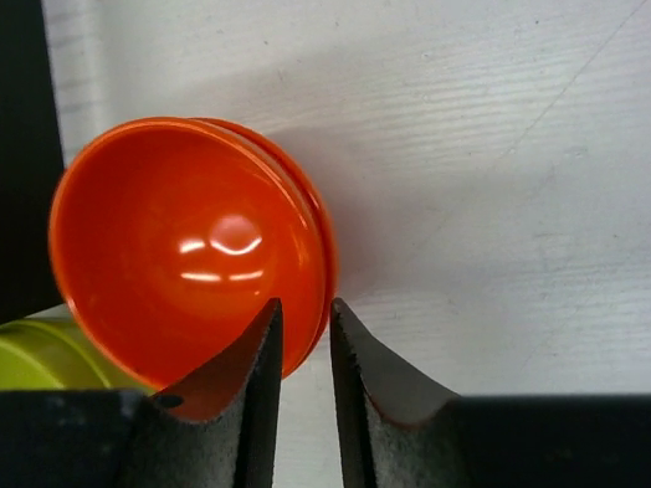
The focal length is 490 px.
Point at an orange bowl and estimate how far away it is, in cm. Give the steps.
Location: (184, 224)
Opposite edges: (52, 264), (330, 234)
Span in the image = √((330 − 52)² + (264 − 234)²) = 280 px
Physical span ≈ 11.1 cm
Distance = focal length × physical span ÷ span in the image = 490 × 11.1 ÷ 280 = 19.4 cm
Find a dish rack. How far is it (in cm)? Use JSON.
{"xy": [10, 149], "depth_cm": 21.4}
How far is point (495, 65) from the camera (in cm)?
20.0
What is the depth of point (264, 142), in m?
0.178
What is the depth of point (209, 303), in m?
0.218
